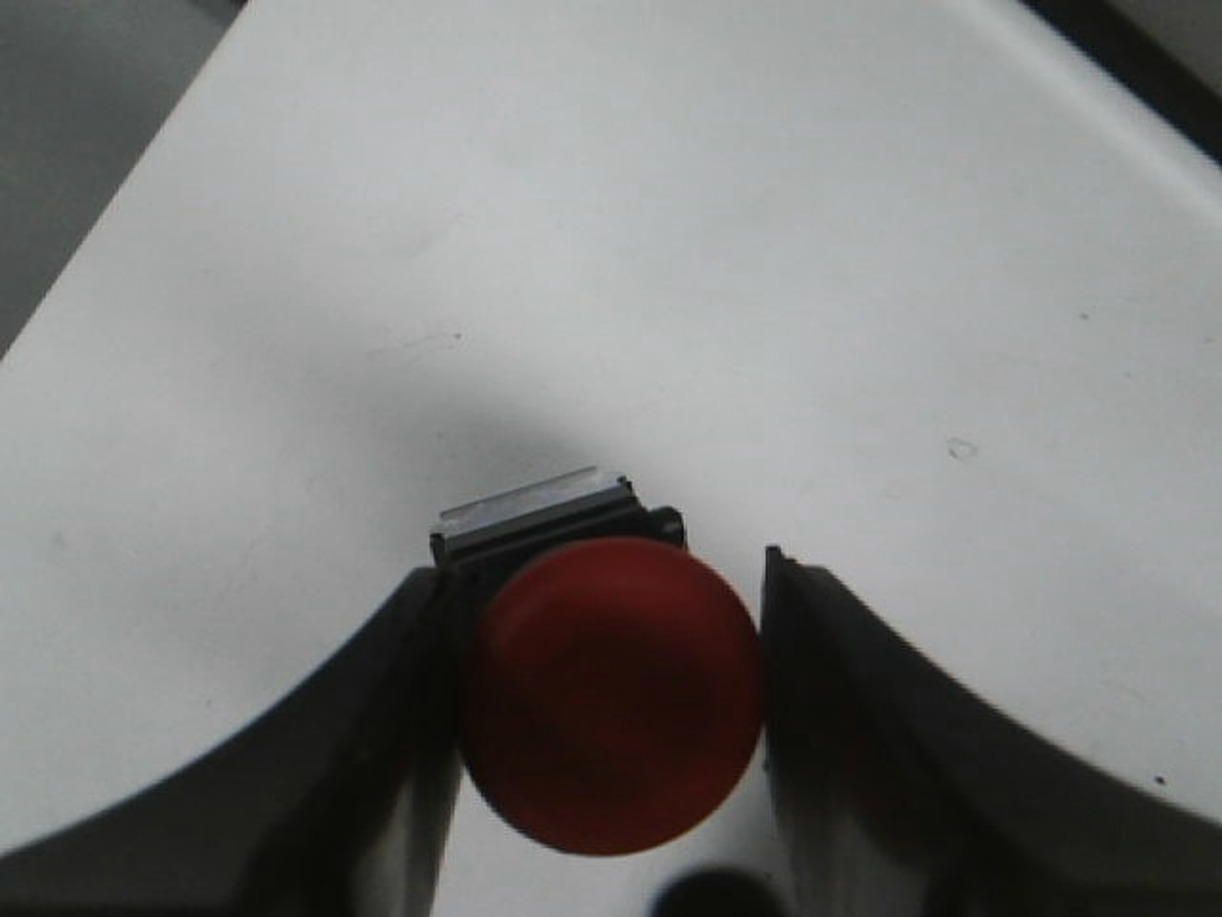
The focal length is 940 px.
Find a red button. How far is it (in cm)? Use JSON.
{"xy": [613, 705], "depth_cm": 11.0}
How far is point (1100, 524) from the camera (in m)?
0.288
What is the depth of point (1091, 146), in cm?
28.3
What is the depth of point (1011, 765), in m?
0.070
